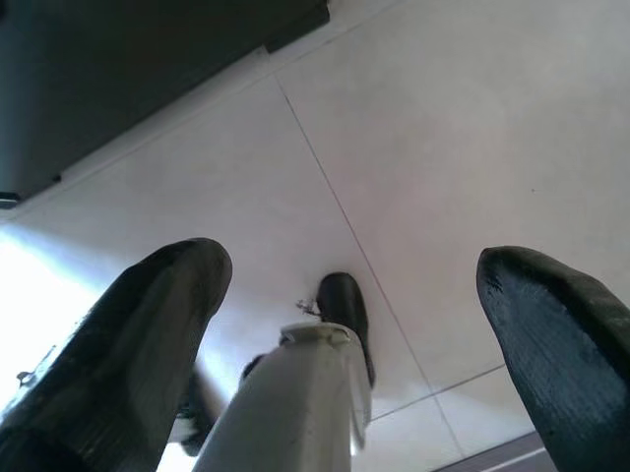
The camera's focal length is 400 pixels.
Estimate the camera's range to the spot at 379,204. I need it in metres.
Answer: 0.601 m.
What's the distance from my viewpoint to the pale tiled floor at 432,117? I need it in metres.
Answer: 0.572 m.
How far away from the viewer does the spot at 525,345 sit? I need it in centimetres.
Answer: 8.0 cm.
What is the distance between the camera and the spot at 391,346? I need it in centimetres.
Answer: 62.5 cm.
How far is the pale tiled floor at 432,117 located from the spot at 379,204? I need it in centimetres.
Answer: 14.5 cm.
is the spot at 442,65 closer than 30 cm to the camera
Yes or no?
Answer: No.
